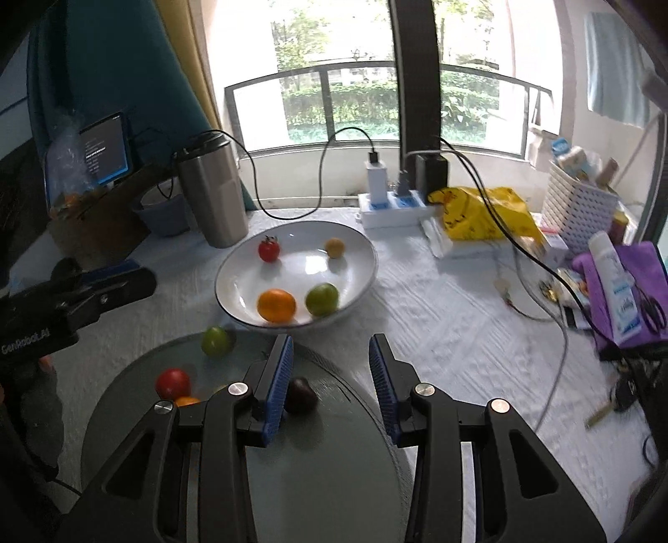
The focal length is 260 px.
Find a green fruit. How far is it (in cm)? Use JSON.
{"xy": [322, 299], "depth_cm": 22.6}
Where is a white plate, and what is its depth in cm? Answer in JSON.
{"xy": [355, 242], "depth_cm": 30.1}
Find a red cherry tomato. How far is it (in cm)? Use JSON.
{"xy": [268, 249], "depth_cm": 30.5}
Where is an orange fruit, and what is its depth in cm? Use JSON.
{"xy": [277, 306], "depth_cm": 22.5}
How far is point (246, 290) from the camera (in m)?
0.28
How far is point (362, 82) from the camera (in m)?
1.42
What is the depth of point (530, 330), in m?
0.19
